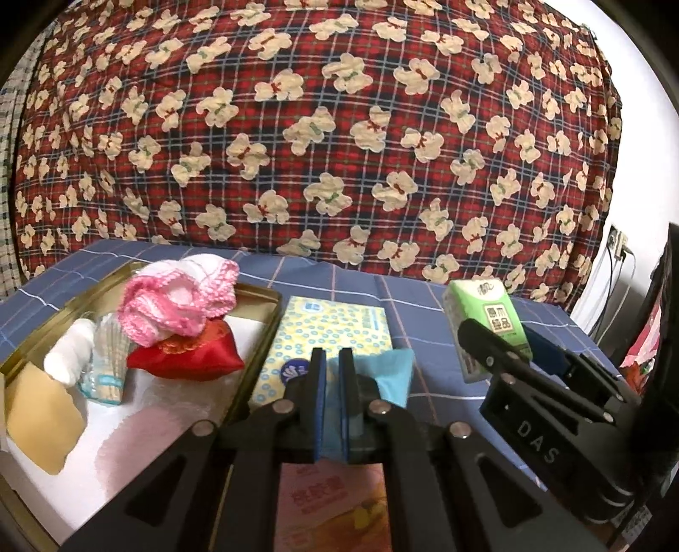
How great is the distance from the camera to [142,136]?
30.9 centimetres

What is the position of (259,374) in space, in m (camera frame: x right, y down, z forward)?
(-0.047, 0.054, 0.158)

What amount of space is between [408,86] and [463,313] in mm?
367

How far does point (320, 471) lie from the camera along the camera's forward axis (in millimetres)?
98

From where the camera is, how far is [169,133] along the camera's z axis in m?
0.314

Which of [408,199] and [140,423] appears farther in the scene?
[408,199]

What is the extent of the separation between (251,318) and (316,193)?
0.771 ft

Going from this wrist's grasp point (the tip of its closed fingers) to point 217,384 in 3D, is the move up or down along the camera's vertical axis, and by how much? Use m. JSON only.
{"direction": "down", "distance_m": 0.030}

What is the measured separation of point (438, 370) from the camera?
25.2 centimetres

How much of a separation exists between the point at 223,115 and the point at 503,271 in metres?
0.613

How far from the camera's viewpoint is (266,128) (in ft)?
1.082

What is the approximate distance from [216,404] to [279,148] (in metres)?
0.355

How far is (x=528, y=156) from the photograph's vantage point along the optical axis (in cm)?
35.9

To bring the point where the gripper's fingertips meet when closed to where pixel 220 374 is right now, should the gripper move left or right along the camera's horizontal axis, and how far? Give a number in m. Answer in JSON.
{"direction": "left", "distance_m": 0.071}

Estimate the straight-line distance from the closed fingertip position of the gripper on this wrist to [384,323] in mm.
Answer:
103

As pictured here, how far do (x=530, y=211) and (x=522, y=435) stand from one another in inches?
21.14

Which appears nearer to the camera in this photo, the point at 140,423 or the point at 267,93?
the point at 140,423

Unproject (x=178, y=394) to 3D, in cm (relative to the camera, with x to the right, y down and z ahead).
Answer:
(-10.8, 7.3, 14.9)

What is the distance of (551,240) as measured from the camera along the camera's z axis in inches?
17.22

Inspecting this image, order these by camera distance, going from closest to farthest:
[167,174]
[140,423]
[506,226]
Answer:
[140,423]
[167,174]
[506,226]

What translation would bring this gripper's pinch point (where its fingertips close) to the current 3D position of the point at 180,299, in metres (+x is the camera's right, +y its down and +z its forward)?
(-0.089, -0.029, 0.003)

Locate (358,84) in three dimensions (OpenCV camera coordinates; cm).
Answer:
(4.0, -31.1, 29.9)

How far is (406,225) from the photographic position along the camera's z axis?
0.434 metres

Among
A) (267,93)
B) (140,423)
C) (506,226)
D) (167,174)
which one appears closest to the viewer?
(140,423)

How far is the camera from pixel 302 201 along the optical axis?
1.311 feet

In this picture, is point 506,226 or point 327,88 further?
point 506,226

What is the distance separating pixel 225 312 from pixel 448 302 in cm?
16.6
